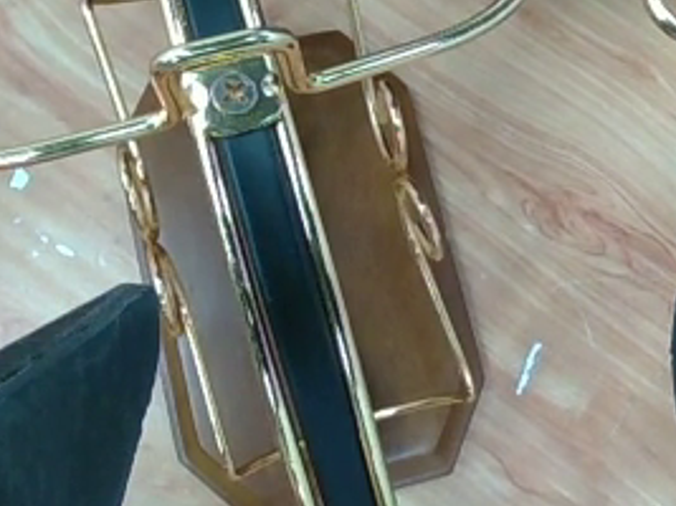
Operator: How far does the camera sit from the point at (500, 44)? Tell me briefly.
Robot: The depth of the point at (500, 44) is 0.489 m.
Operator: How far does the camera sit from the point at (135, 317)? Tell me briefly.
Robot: The depth of the point at (135, 317) is 0.148 m.
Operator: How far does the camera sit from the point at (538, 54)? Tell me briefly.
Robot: The depth of the point at (538, 54) is 0.487 m.
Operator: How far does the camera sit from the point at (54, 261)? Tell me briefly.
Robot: The depth of the point at (54, 261) is 0.468 m.
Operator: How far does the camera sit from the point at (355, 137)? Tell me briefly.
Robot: The depth of the point at (355, 137) is 0.465 m.
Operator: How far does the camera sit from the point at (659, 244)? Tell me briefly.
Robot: The depth of the point at (659, 244) is 0.469 m.
